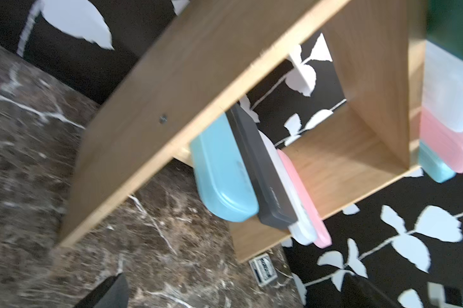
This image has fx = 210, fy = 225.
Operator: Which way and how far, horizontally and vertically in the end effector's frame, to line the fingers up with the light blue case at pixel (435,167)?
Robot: right: 30.0 centimetres, then down: 6.3 centimetres
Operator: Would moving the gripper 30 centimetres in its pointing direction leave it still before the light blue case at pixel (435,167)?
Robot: nope
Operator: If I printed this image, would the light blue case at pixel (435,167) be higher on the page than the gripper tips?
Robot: yep
